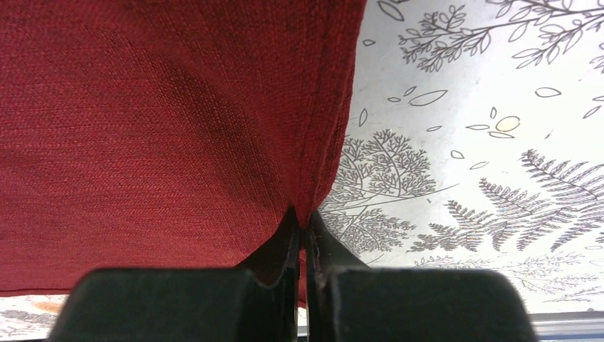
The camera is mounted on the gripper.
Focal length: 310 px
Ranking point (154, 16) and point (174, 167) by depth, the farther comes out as point (174, 167).
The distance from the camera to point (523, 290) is 22.7 centimeters.
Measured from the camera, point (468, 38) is 8.1 centimeters away.
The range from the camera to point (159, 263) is 20.1 centimeters.
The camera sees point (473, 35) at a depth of 8.0 centimeters.
